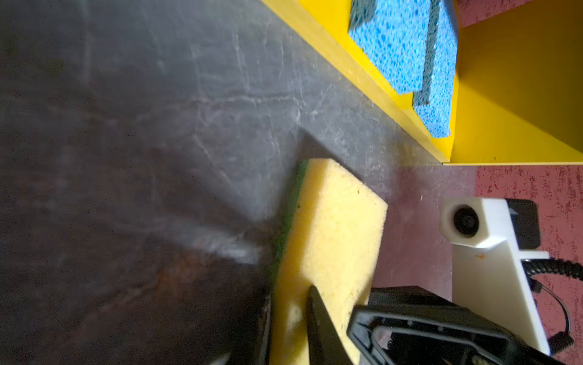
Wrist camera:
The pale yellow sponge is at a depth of 0.099 m.
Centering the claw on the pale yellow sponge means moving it 0.021 m to the right and 0.019 m up.
